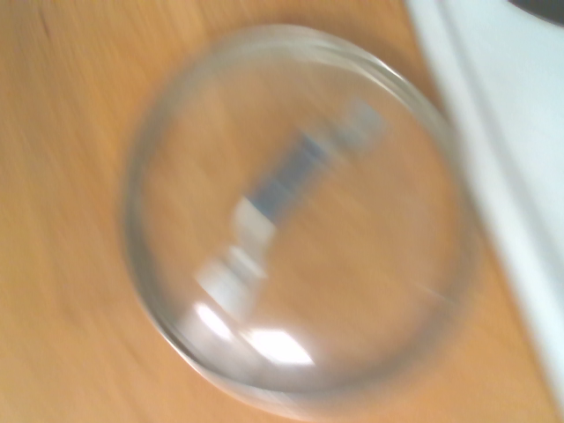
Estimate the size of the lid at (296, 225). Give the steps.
Actual size ≈ 21.0 cm
Edge pixels: (249, 31), (337, 392)
Apparent size = √((337 − 249)² + (392 − 31)²) = 372 px
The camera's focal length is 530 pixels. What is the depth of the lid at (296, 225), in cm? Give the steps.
Depth = focal length × actual size / apparent size = 530 × 21.0 / 372 = 29.9 cm
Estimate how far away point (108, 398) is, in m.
0.319
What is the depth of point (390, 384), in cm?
29.3
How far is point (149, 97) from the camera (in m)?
0.324
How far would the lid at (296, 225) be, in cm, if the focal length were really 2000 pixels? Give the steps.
Depth = focal length × actual size / apparent size = 2000 × 21.0 / 372 = 112.9 cm
